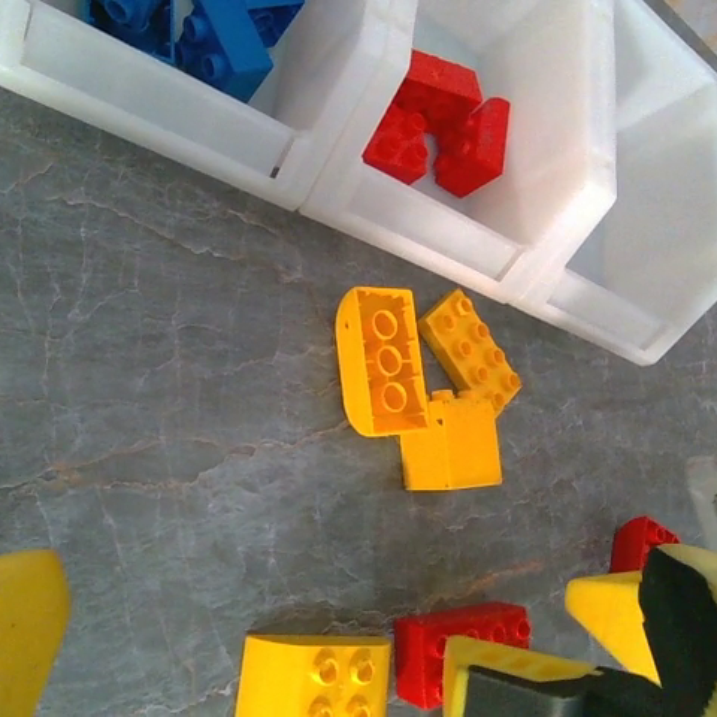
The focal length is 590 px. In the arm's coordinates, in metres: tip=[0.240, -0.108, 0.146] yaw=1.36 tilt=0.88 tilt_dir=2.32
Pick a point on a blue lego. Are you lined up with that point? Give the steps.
Blue lego: at (221, 51)
Spot straight below the gripper: (129, 537)
Gap right in the picture ≈ 0.012 m
Gap up in the picture ≈ 0.180 m
Picture right, in the arm's axes = (cos(yaw), sin(yaw)) = (cos(1.36), sin(1.36)) = (0.209, 0.978)
Picture up, in the arm's axes = (-sin(yaw), cos(yaw)) = (-0.978, 0.209)
Move = gap right * picture right + gap up * picture up = 0.012 * (0.209, 0.978) + 0.180 * (-0.978, 0.209) = (-0.174, 0.049) m
Target = tip + move = (0.240, -0.108) + (-0.174, 0.049) = (0.066, -0.059) m
Distance to move = sqrt((-0.174)^2 + 0.049^2) = 0.181 m
Lined up (within 0.02 m)? 0.181 >= 0.02, so no
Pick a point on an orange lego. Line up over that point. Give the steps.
Orange lego: at (454, 329)
Spot straight below the gripper: (129, 537)
Gap right in the picture ≈ 0.149 m
Gap up in the picture ≈ 0.095 m
Picture right, in the arm's axes = (cos(yaw), sin(yaw)) = (cos(1.36), sin(1.36)) = (0.209, 0.978)
Picture up, in the arm's axes = (-sin(yaw), cos(yaw)) = (-0.978, 0.209)
Move = gap right * picture right + gap up * picture up = 0.149 * (0.209, 0.978) + 0.095 * (-0.978, 0.209) = (-0.062, 0.166) m
Target = tip + move = (0.240, -0.108) + (-0.062, 0.166) = (0.178, 0.058) m
Distance to move = sqrt((-0.062)^2 + 0.166^2) = 0.177 m
Already lined up (within 0.02 m)? 0.177 >= 0.02, so no
